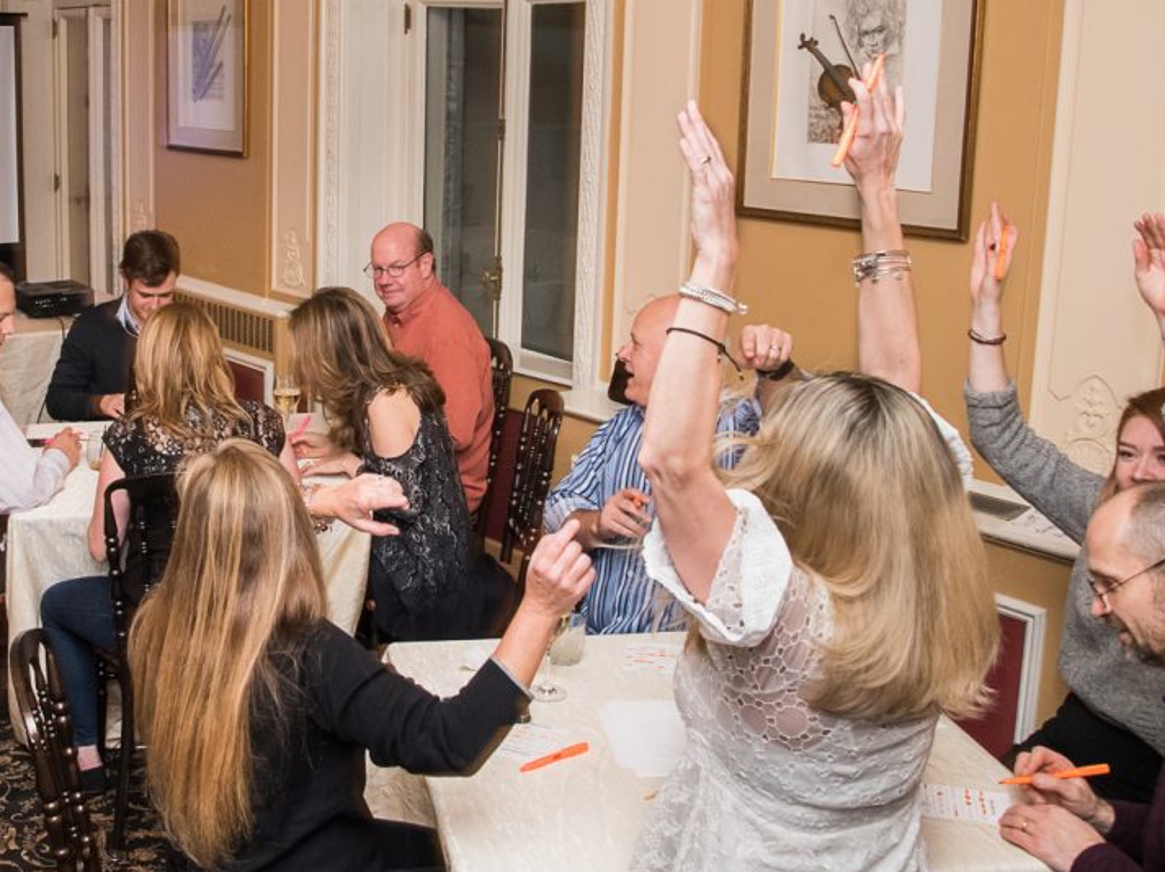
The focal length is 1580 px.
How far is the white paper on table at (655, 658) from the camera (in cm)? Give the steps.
Edges: (624, 658), (676, 660)
Physical span parallel to the image plane ≈ 9.5 cm
Span in the image = √((676 − 624)² + (660 − 658)²) = 52 px
Depth = focal length × physical span ÷ span in the image = 1580 × 9.5 ÷ 52 = 288.7 cm
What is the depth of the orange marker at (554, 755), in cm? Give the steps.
Edges: (520, 768), (589, 745)
Physical span parallel to the image plane ≈ 11.4 cm
Span in the image = √((589 − 520)² + (768 − 745)²) = 73 px
Depth = focal length × physical span ÷ span in the image = 1580 × 11.4 ÷ 73 = 246.7 cm
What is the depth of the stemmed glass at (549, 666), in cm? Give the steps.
Edges: (563, 617), (558, 701)
Physical span parallel to the image plane ≈ 14.3 cm
Span in the image = √((563 − 558)² + (701 − 617)²) = 84 px
Depth = focal length × physical span ÷ span in the image = 1580 × 14.3 ÷ 84 = 269.0 cm
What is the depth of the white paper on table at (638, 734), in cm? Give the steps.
Edges: (602, 728), (684, 728)
Physical span parallel to the image plane ≈ 13.2 cm
Span in the image = 684 − 602 = 82 px
Depth = focal length × physical span ÷ span in the image = 1580 × 13.2 ÷ 82 = 254.3 cm
